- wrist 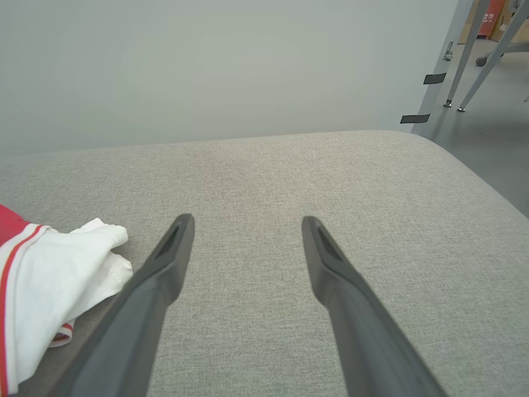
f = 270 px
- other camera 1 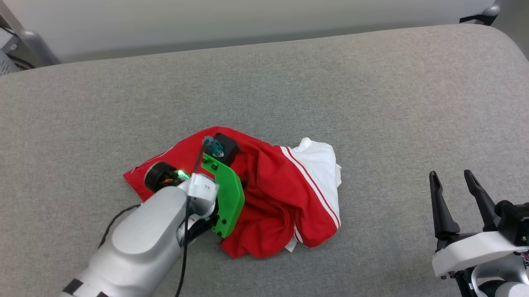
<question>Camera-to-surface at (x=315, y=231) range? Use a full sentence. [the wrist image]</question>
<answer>In camera coordinates, the surface at (x=315, y=231) has a depth of 0.10m.</answer>
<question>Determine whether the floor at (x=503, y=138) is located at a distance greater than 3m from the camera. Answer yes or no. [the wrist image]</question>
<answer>no</answer>
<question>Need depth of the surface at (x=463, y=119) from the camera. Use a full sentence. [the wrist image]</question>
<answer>The distance between the lens and the surface at (x=463, y=119) is 1.55m.</answer>
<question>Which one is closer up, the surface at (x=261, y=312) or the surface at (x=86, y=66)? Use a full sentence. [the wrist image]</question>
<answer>Out of the surface at (x=261, y=312) and the surface at (x=86, y=66), closest to the camera is the surface at (x=261, y=312).</answer>
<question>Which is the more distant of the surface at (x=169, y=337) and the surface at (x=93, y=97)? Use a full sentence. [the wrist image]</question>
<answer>Depth comparison of the surface at (x=169, y=337) and the surface at (x=93, y=97): the farther is the surface at (x=93, y=97).</answer>
